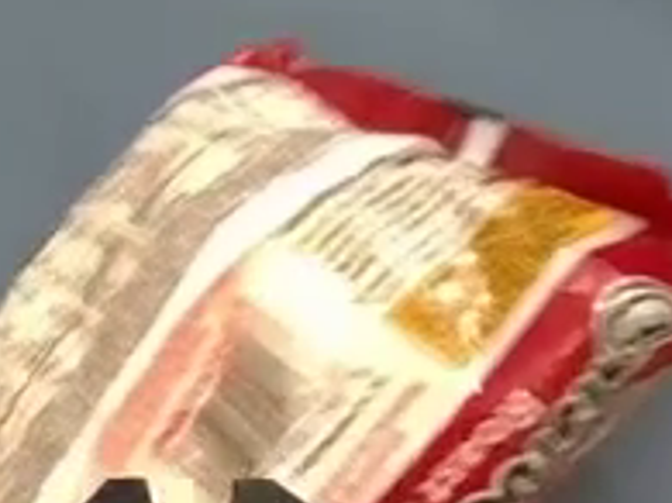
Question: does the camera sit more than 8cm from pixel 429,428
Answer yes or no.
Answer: yes

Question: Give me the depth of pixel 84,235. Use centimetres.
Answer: Roughly 20.5cm.

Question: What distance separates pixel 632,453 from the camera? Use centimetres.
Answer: It's 20.4cm away.

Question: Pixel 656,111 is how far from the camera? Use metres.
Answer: Somewhere near 0.236m.

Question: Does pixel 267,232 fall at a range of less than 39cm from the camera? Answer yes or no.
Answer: yes

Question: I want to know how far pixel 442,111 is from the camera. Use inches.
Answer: That's 8.3in.

